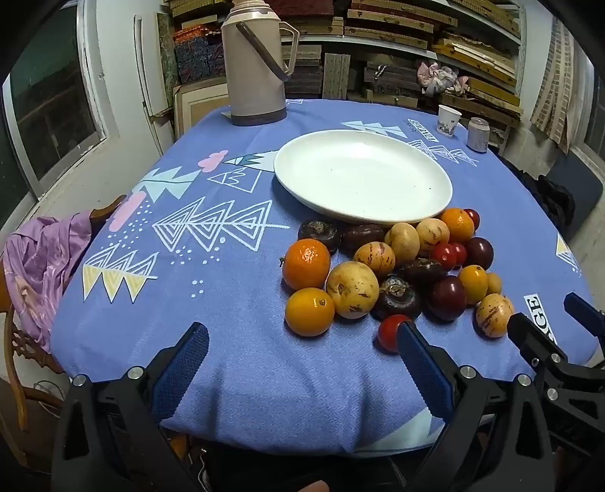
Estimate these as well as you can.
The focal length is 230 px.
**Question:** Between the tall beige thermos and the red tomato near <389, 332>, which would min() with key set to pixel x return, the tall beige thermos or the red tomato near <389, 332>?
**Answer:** the tall beige thermos

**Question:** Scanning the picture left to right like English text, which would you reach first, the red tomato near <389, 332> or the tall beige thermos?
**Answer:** the tall beige thermos

